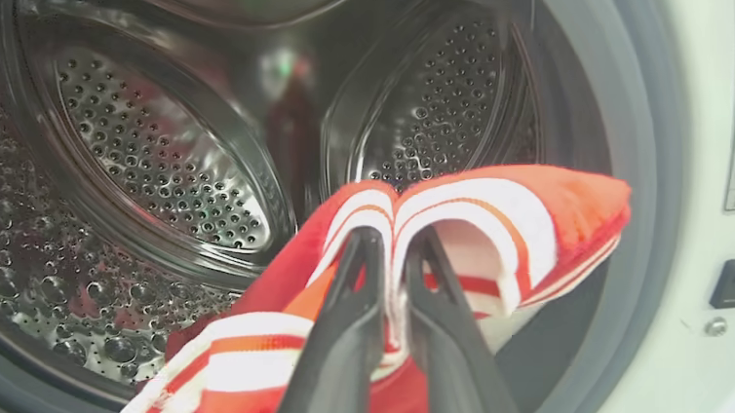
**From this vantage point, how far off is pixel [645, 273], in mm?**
169 mm.

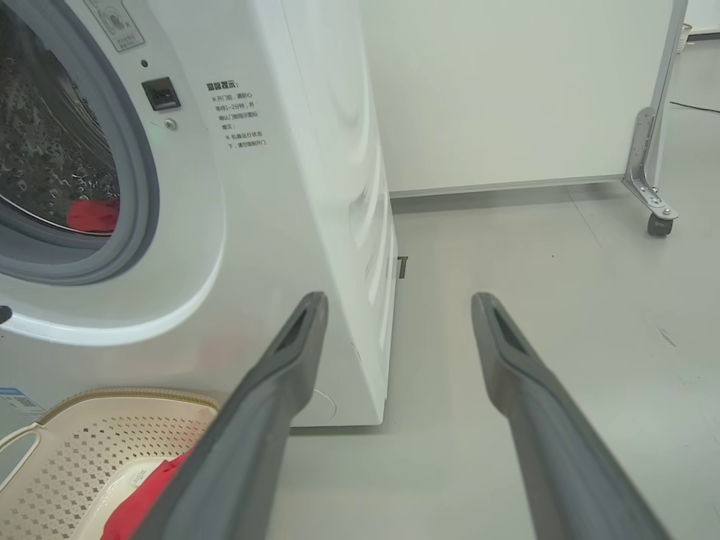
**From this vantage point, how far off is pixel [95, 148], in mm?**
718 mm.

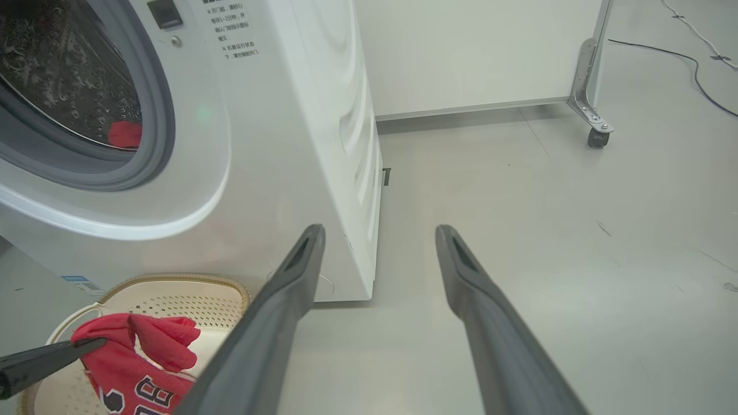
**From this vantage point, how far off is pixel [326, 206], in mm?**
345 mm.

